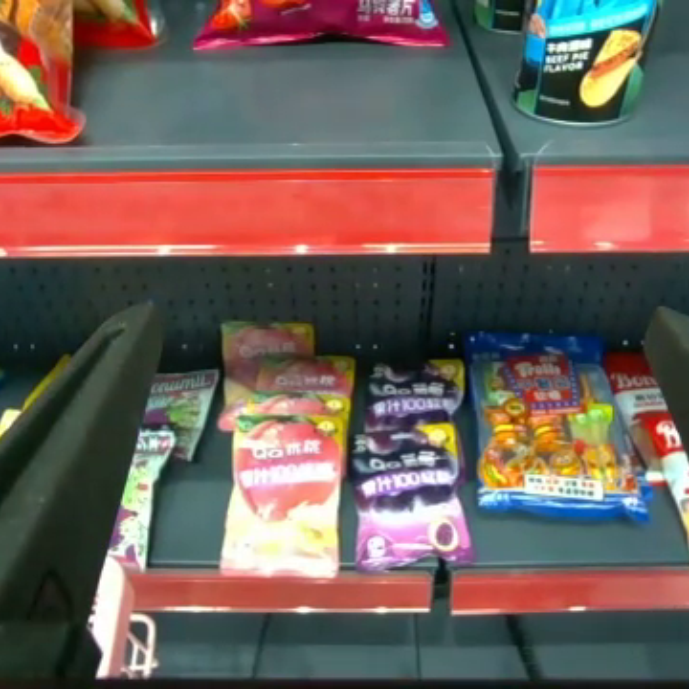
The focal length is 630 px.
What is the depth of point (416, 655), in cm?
92.3
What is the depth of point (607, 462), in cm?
62.7
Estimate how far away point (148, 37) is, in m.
0.43
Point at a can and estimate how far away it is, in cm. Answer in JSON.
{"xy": [584, 35], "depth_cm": 29.4}
